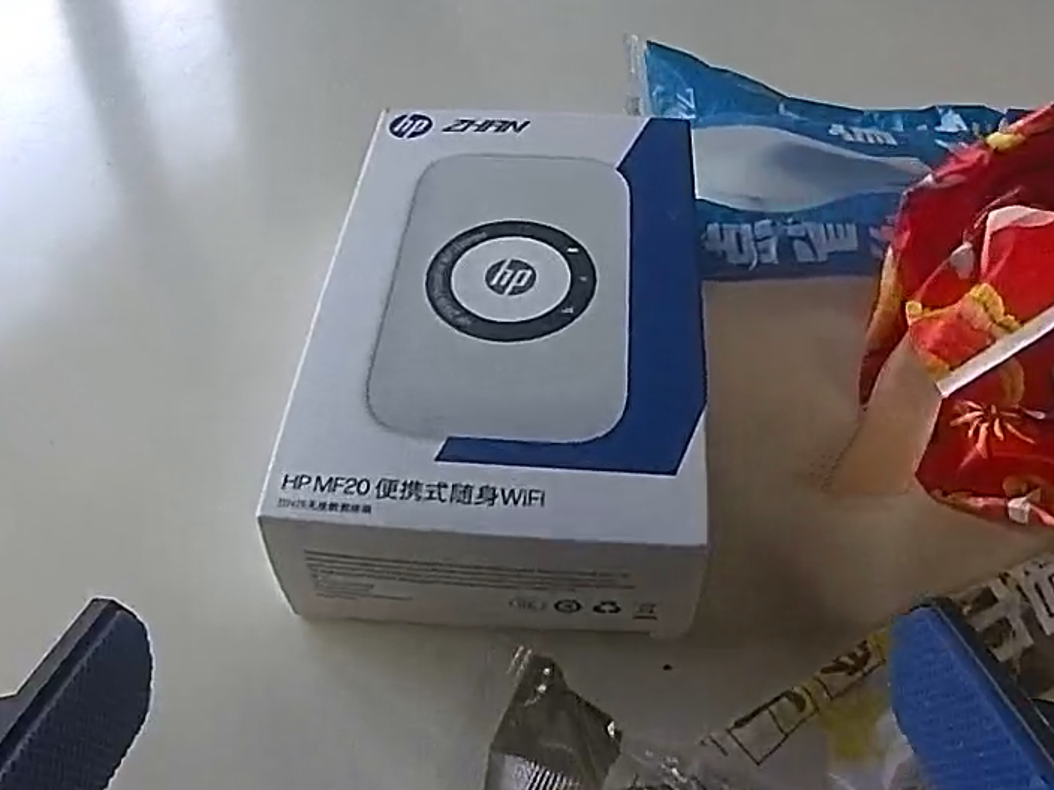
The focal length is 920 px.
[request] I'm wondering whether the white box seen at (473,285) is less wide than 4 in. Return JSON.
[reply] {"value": true}
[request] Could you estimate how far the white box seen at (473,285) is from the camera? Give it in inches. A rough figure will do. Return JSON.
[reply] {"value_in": 7}
